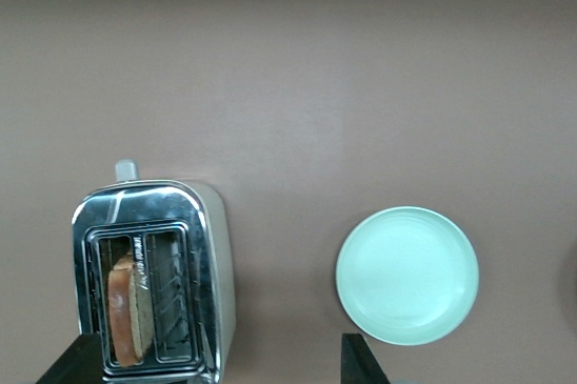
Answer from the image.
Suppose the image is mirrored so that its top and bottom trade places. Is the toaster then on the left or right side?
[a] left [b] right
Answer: [a] left
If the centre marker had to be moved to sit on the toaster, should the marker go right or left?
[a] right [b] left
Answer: [b] left
